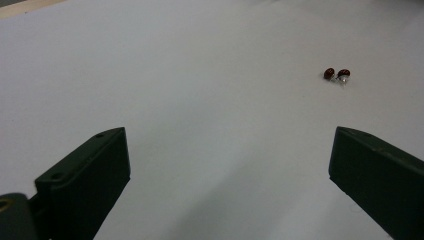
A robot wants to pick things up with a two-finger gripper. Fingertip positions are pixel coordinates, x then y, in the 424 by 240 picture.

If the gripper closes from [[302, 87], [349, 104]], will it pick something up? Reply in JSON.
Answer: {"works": false, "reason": "misses"}

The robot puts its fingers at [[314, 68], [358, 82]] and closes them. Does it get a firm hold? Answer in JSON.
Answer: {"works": true}

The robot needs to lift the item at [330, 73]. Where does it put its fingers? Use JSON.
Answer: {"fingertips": [[335, 68], [336, 83]]}

